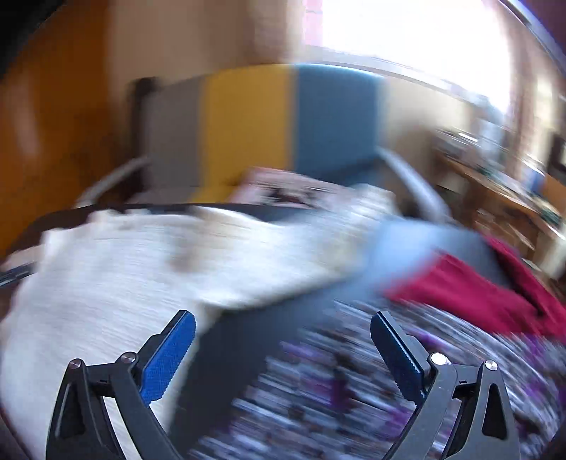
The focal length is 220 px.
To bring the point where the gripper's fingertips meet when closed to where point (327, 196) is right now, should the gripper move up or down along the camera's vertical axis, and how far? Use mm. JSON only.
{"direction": "up", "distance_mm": 213}

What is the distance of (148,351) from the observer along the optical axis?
72 mm

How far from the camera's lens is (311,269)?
0.275 meters

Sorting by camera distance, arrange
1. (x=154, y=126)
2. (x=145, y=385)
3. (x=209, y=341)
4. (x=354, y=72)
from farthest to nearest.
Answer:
(x=154, y=126) → (x=354, y=72) → (x=209, y=341) → (x=145, y=385)

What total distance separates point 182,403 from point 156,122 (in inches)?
44.75

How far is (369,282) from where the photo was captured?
10.15 inches

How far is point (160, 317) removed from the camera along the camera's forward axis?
215 mm

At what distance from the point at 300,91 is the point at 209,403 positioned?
3.085ft

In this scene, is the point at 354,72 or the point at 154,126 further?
the point at 154,126

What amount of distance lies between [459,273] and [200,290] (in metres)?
0.357

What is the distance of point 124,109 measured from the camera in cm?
99.3

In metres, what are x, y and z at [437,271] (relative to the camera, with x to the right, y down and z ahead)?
(0.221, 0.032, 0.254)

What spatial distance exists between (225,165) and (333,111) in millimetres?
506

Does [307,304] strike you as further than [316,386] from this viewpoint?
Yes

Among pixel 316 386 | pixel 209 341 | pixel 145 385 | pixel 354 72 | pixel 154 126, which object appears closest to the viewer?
pixel 145 385

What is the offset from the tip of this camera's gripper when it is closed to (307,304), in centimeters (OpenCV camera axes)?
(2.8, 2.5, 10.8)

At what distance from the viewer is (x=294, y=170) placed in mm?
861

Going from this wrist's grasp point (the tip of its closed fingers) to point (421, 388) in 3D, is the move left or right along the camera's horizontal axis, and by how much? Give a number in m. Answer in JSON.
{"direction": "right", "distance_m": 0.051}

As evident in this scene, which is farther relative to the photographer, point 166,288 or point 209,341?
point 166,288

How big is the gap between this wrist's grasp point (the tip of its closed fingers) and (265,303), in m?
0.114

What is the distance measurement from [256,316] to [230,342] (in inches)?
1.59

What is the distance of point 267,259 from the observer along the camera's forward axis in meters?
0.287

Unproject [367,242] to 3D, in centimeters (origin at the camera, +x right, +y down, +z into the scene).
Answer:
(12.9, -1.0, 31.7)

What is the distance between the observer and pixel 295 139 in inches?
31.39

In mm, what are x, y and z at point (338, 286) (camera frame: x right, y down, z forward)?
(68, 44, 256)

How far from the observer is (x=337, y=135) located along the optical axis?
30.01 inches

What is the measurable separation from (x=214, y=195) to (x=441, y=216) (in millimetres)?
798
